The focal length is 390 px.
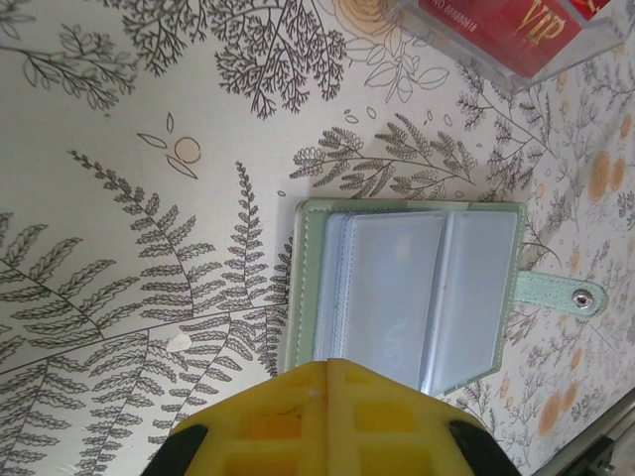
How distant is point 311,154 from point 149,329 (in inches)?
2.99

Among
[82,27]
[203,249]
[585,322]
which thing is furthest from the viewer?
[585,322]

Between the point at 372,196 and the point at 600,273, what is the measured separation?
299 millimetres

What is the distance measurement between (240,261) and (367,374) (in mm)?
61

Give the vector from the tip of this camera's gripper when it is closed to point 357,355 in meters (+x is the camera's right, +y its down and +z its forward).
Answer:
(0.013, 0.012, 0.059)

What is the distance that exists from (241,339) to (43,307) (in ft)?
0.191

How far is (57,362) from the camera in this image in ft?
0.325

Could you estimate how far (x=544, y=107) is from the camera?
0.741 feet

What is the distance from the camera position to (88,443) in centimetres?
10.8

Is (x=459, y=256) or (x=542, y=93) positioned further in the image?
(x=542, y=93)

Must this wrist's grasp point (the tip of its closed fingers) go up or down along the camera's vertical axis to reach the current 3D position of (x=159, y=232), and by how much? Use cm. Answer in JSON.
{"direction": "up", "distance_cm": 3.6}

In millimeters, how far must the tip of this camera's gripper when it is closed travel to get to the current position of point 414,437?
36

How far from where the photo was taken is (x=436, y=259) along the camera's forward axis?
0.567 feet

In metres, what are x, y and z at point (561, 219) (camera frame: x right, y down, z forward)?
(0.169, -0.013, 0.269)

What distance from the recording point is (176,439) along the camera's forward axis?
2.38 inches

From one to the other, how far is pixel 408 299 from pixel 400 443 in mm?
110

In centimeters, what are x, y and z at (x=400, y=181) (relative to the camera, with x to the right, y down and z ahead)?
(3.4, -2.4, 16.4)

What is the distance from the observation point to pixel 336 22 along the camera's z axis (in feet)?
0.428

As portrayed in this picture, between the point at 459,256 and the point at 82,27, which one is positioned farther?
the point at 459,256

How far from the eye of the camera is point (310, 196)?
137 mm

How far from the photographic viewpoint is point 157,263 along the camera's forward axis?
0.361ft

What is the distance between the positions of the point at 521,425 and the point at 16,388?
0.325 metres

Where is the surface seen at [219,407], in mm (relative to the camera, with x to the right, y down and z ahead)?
(-18, 31, 70)

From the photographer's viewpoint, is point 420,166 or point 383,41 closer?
point 383,41

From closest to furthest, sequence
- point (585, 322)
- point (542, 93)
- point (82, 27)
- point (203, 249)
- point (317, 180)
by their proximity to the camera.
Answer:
point (82, 27)
point (203, 249)
point (317, 180)
point (542, 93)
point (585, 322)

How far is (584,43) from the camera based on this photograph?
0.570 ft

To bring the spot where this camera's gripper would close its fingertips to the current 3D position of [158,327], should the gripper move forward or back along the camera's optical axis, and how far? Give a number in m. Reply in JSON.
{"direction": "forward", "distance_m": 0.020}
